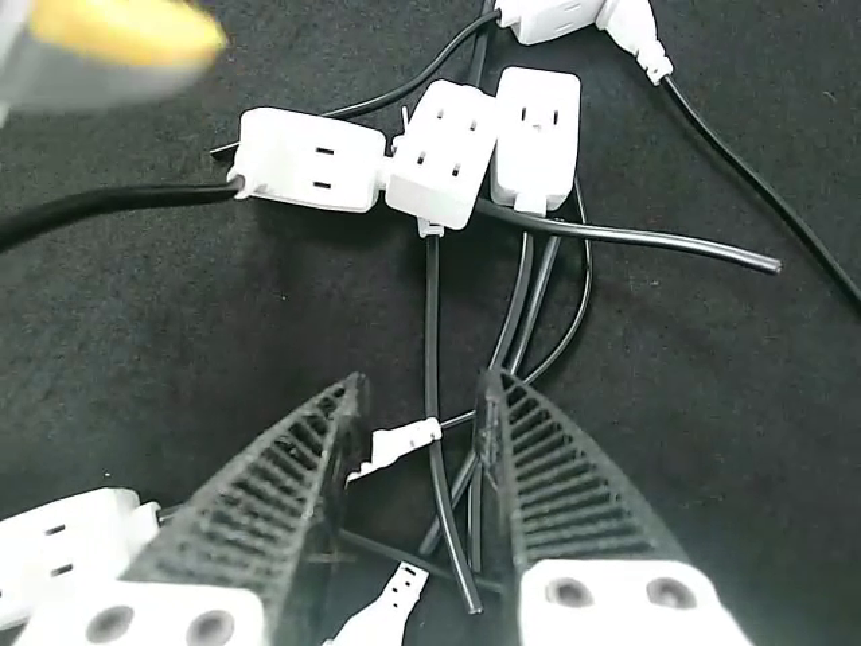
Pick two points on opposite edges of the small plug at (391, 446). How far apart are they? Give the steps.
Physical span ≈ 1.1 cm
Endpoints: (383, 430), (398, 460)
Span in pixels = sqrt((398 - 383)^2 + (460 - 430)^2) = 34 px
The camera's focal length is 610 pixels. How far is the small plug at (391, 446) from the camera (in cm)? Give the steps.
Depth = focal length * physical span / span in pixels = 610 * 1.1 / 34 = 19.7 cm
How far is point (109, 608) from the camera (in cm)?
7.3
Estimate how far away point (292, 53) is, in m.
0.25
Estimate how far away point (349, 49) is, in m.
0.25
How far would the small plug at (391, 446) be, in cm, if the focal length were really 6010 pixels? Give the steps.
Depth = focal length * physical span / span in pixels = 6010 * 1.1 / 34 = 194.4 cm
